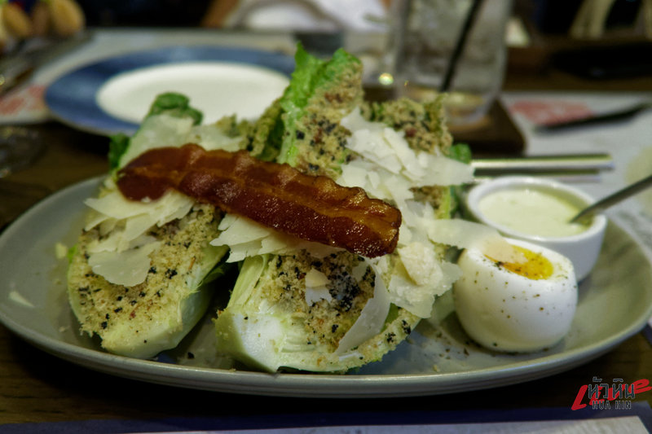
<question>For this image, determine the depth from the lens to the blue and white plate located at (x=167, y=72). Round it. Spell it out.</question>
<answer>Twenty inches.</answer>
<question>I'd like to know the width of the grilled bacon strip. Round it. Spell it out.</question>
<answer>One inch.</answer>
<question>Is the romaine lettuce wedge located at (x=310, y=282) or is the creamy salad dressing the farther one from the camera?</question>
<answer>The creamy salad dressing.</answer>
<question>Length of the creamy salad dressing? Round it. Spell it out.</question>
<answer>Two inches.</answer>
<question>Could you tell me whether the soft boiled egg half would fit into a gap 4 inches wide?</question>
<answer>Yes.</answer>
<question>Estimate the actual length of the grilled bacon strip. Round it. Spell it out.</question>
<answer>Four inches.</answer>
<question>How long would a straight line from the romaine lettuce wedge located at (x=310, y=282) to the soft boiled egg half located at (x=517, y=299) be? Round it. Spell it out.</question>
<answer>Three inches.</answer>
